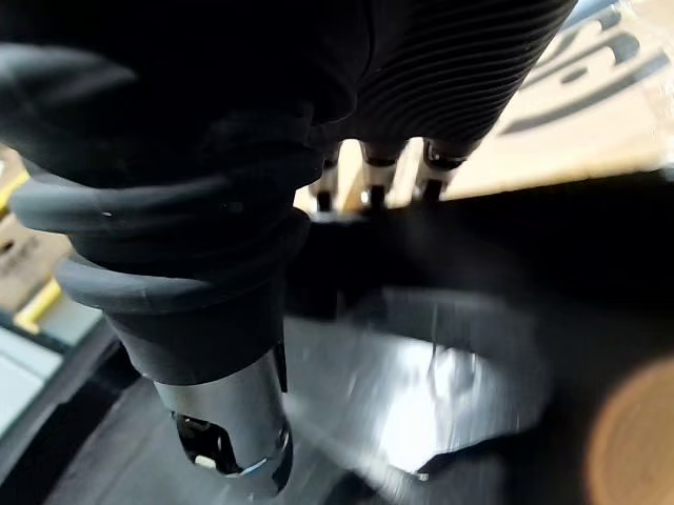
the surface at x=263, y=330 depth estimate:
7.1 cm
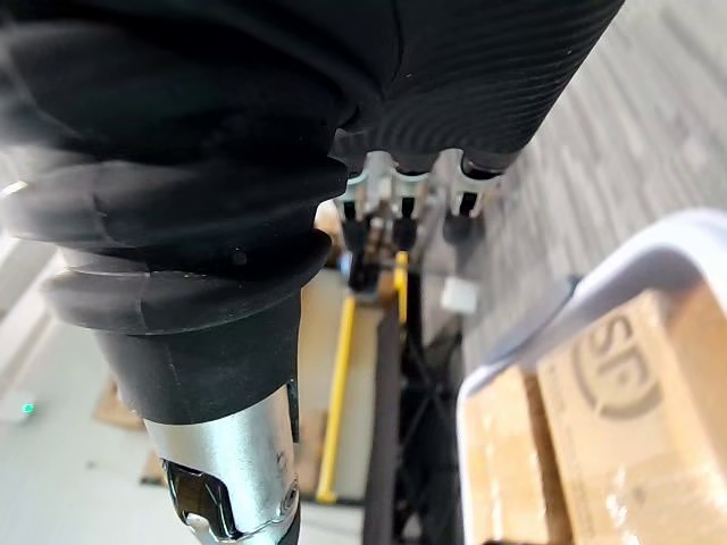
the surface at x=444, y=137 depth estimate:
10.4 cm
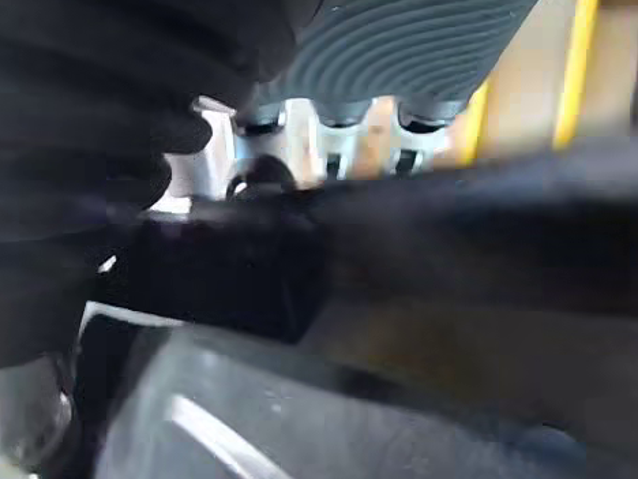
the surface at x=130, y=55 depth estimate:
12.1 cm
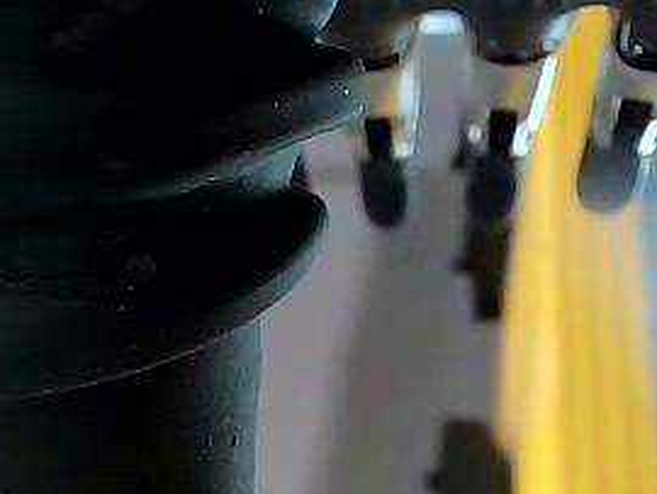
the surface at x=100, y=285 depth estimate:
6.8 cm
